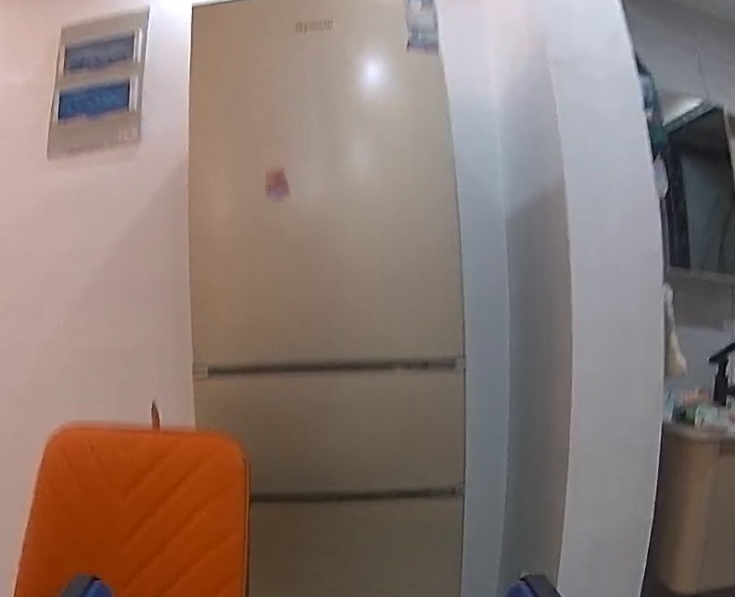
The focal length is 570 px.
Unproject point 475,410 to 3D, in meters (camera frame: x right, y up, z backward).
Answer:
(0.307, -0.308, -1.574)

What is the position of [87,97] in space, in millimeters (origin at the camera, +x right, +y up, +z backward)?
(-853, 686, -1588)

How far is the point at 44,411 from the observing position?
1.50 metres

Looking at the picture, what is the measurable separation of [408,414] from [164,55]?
4.423ft

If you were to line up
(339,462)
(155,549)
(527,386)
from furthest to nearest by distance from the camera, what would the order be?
(527,386) → (339,462) → (155,549)

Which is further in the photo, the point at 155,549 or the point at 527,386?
the point at 527,386

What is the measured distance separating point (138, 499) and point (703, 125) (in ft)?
6.36

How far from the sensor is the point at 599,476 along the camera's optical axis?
1.13m

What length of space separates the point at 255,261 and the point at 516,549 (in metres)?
1.03

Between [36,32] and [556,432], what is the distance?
2044mm

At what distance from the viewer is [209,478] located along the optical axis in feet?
1.98

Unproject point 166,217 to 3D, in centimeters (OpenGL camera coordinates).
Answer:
(-56.8, 25.1, -156.5)

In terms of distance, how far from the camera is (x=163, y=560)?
58.3 cm

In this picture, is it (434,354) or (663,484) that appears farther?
(663,484)

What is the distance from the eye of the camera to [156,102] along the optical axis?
5.238 ft

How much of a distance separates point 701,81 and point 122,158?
6.455ft

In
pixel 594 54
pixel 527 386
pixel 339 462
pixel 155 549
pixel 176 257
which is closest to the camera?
pixel 155 549

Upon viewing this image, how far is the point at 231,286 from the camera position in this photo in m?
1.05

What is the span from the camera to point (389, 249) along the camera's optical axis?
1.07 meters

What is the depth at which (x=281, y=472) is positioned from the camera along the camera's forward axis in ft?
3.36

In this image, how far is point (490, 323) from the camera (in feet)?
5.25

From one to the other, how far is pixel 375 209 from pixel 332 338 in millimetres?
259

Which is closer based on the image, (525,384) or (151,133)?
(525,384)
